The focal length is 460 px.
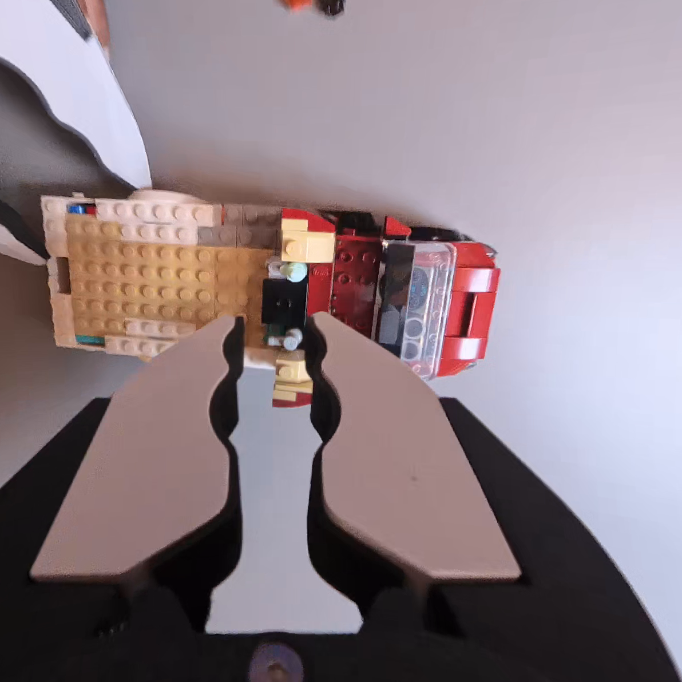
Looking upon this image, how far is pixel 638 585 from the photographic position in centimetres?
23.9

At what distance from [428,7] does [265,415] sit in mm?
175

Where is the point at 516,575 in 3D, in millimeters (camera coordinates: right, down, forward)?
(23, 32, 67)

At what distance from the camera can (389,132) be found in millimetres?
185

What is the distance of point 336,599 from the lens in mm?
248

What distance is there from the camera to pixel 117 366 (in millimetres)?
214

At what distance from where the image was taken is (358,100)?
182mm

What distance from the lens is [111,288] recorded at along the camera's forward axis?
0.182 metres

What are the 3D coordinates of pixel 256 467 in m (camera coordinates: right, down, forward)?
(-0.045, 0.064, 0.228)

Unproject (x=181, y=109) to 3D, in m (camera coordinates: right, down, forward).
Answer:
(-0.067, -0.095, 0.183)

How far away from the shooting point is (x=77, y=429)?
0.263ft

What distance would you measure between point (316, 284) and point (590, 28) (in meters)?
0.130

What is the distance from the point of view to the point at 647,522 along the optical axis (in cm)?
22.9

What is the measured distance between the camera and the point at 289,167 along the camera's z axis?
7.44 inches
